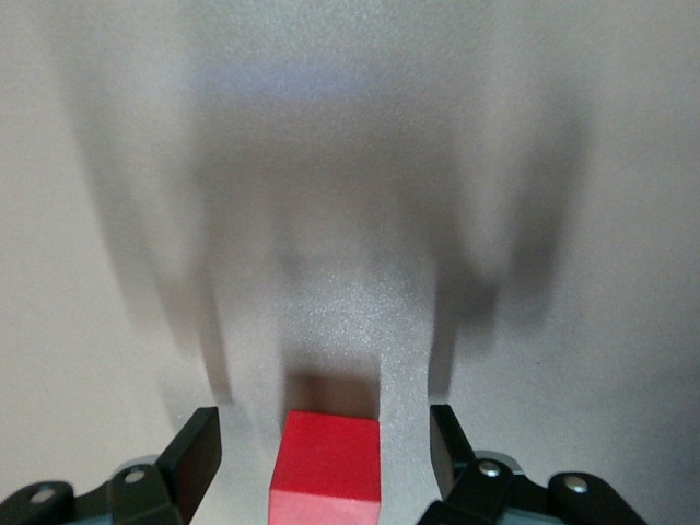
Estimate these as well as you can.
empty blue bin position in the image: Empty blue bin not visible
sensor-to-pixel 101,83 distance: 11.7 cm
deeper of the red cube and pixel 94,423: Pixel 94,423
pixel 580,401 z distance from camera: 15.8 cm
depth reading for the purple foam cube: Purple foam cube not found
